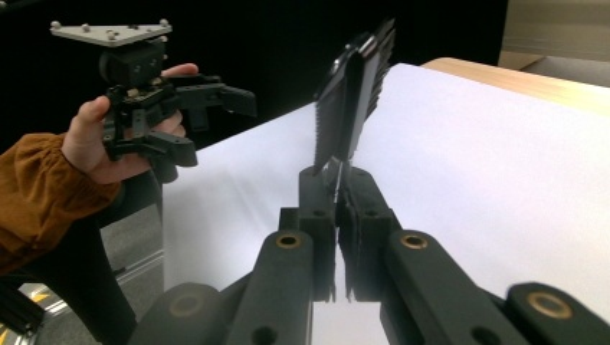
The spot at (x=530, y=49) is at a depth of one hundred forty-four centimetres.
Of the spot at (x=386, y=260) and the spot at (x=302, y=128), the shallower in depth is the spot at (x=386, y=260).
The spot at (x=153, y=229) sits one hundred fifty-seven centimetres from the camera.
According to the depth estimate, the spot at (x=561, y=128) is thirty-four centimetres from the camera.
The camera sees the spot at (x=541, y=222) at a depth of twenty-six centimetres.
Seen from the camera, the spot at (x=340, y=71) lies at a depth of eight centimetres.
